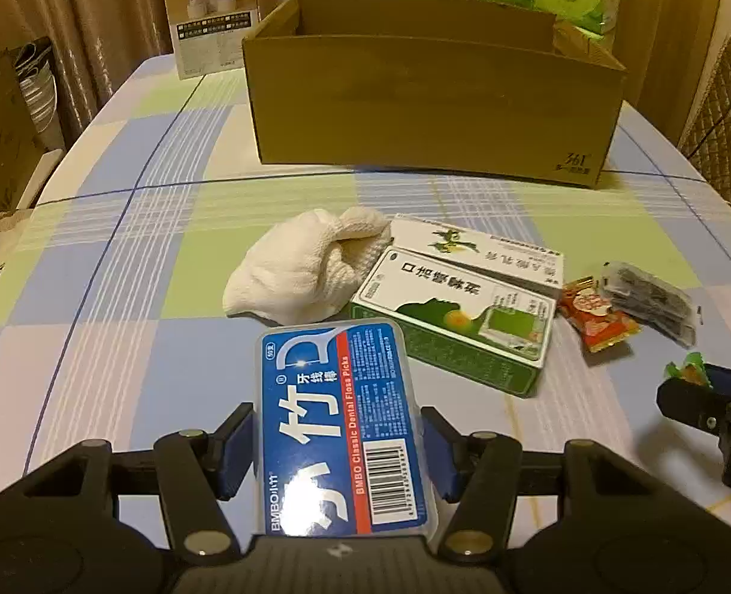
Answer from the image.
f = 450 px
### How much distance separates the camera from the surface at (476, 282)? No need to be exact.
approx. 0.27 m

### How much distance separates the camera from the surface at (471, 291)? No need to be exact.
approx. 0.26 m

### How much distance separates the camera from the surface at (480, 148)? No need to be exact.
approx. 0.38 m

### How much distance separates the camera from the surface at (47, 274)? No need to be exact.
approx. 0.31 m

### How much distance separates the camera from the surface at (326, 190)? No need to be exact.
approx. 0.38 m

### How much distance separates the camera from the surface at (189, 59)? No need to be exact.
approx. 0.56 m

